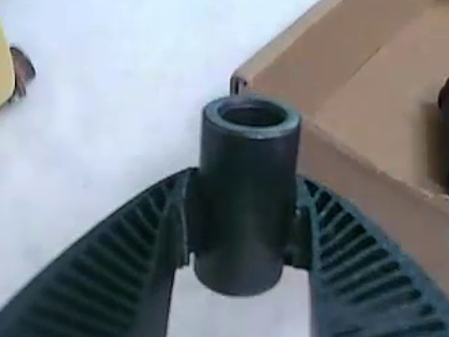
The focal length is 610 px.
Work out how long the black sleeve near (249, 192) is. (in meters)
0.041 meters
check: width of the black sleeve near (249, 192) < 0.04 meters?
yep
